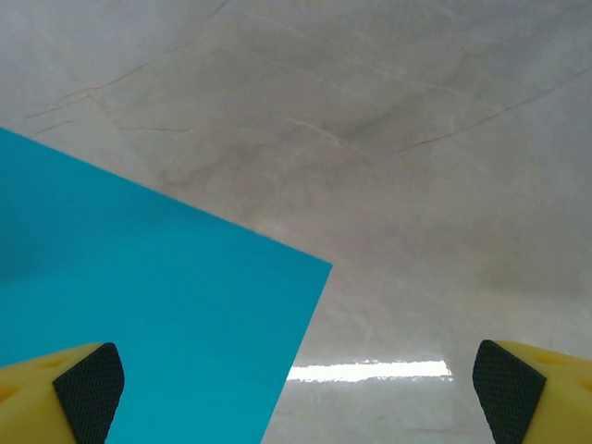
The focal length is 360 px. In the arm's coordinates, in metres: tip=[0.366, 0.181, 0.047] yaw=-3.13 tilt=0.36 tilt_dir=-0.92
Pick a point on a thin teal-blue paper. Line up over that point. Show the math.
Thin teal-blue paper: pixel (204, 304)
Going straight down, the gripper lands at: (317, 309)
Gap right in the picture ~ -0.042 m
Gap up in the picture ~ -0.002 m
Picture right, in the arm's axes = (cos(yaw), sin(yaw)) = (cos(-3.13), sin(-3.13)) = (-1.000, -0.012)
Picture up, in the arm's axes = (-sin(yaw), cos(yaw)) = (0.012, -1.000)
Move = gap right * picture right + gap up * picture up = -0.042 * (-1.000, -0.012) + (-0.002) * (0.012, -1.000) = (0.042, 0.003) m
New position = tip + move = (0.366, 0.181) + (0.042, 0.003) = (0.408, 0.184) m
Length of the move = sqrt(0.042**2 + 0.003**2) = 0.042 m
Lined up before moving (within 0.02 m)? 0.042 >= 0.02, so no
